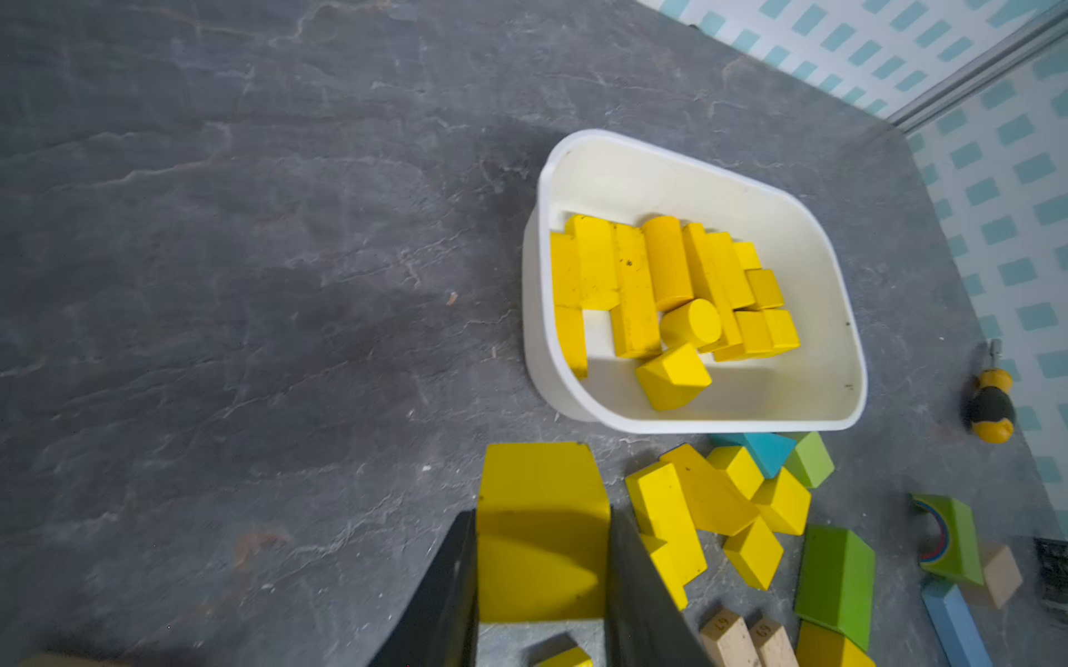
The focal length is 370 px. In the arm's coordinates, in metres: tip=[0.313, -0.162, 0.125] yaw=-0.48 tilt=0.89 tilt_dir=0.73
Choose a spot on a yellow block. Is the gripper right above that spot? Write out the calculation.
Yellow block: at (541, 502)
Where the gripper would land: (538, 534)
Gap right in the picture ≈ -0.006 m
Gap up in the picture ≈ 0.008 m
Picture right, in the arm's axes = (cos(yaw), sin(yaw)) = (cos(-0.48), sin(-0.48)) = (0.887, -0.462)
Picture up, in the arm's axes = (-sin(yaw), cos(yaw)) = (0.462, 0.887)
Move = gap right × picture right + gap up × picture up = -0.006 × (0.887, -0.462) + 0.008 × (0.462, 0.887) = (-0.002, 0.010) m
Target = tip + move = (0.313, -0.162) + (-0.002, 0.010) = (0.311, -0.152) m
Distance to move = √((-0.002)² + 0.010²) = 0.010 m
Lined up (within 0.02 m)? 0.010 < 0.02, so yes
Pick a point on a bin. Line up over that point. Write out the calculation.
Bin: at (694, 168)
Where the gripper would land: (538, 534)
Gap right in the picture ≈ 0.130 m
Gap up in the picture ≈ 0.190 m
Picture right, in the arm's axes = (cos(yaw), sin(yaw)) = (cos(-0.48), sin(-0.48)) = (0.887, -0.462)
Picture up, in the arm's axes = (-sin(yaw), cos(yaw)) = (0.462, 0.887)
Move = gap right × picture right + gap up × picture up = 0.130 × (0.887, -0.462) + 0.190 × (0.462, 0.887) = (0.203, 0.108) m
Target = tip + move = (0.313, -0.162) + (0.203, 0.108) = (0.516, -0.054) m
Distance to move = √(0.203² + 0.108²) = 0.230 m
Lined up already (within 0.02 m)? 0.230 ≥ 0.02, so no
